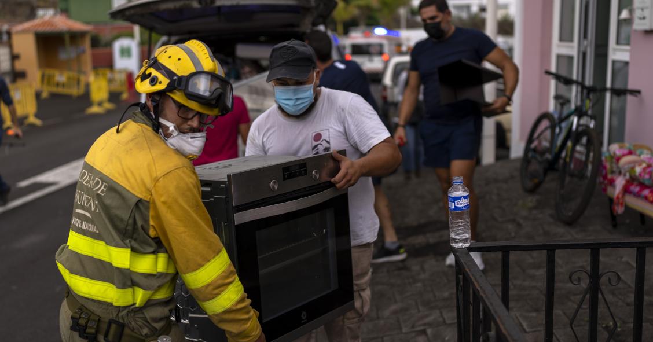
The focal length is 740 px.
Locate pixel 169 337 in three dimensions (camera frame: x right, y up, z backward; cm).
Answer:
(-56, -60, -265)

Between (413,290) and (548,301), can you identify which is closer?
(548,301)

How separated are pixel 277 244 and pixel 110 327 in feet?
2.29

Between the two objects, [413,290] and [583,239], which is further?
[413,290]

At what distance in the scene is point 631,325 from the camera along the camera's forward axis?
4395mm

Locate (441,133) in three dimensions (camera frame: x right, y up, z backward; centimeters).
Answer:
(90, 29, -579)

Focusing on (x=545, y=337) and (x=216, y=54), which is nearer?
(x=545, y=337)

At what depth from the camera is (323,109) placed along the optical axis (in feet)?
11.9

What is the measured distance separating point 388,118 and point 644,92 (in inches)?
292

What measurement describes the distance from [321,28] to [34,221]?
4023 mm

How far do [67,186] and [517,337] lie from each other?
9451mm

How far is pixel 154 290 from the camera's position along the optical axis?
2547mm

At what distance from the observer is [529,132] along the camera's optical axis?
27.2ft

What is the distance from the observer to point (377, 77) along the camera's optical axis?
3103 centimetres

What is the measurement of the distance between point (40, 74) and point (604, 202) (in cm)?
2555

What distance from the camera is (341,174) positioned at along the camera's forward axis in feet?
10.1

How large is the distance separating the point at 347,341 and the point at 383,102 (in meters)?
10.8

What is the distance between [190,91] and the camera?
98.9 inches

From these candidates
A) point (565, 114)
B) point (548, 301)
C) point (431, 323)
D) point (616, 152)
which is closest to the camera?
point (548, 301)

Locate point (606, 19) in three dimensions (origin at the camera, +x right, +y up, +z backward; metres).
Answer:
(3.09, 1.66, -8.14)

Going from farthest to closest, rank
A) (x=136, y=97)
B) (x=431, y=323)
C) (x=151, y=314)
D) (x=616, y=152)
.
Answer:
(x=136, y=97) → (x=616, y=152) → (x=431, y=323) → (x=151, y=314)

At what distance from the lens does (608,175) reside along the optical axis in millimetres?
6344

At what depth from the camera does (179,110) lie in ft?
8.55
